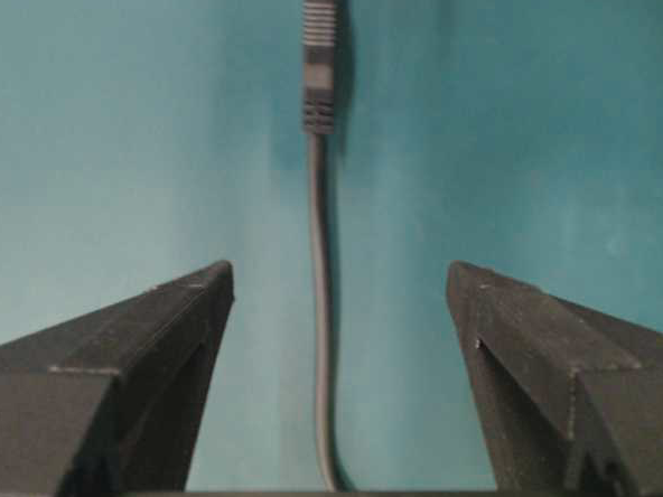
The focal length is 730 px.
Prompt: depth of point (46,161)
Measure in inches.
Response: about 7.8 in

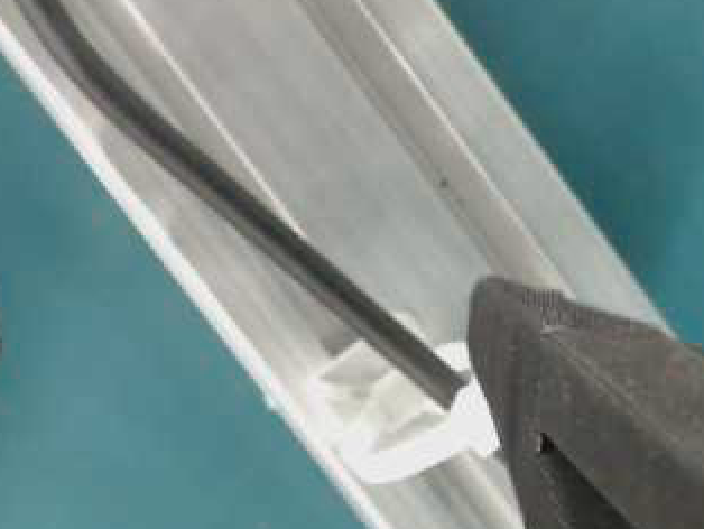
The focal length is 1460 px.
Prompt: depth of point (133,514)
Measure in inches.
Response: about 10.2 in

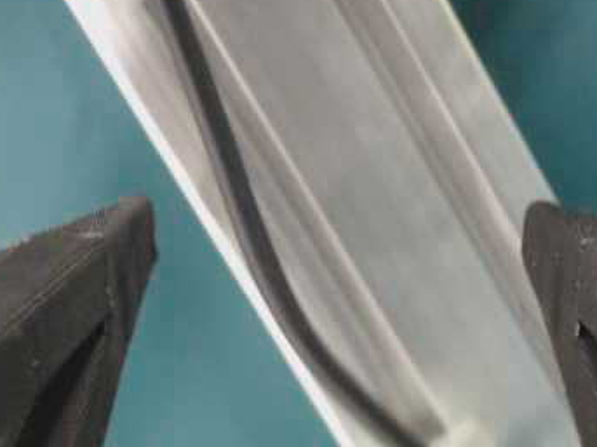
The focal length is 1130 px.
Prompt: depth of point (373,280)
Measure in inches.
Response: about 8.5 in

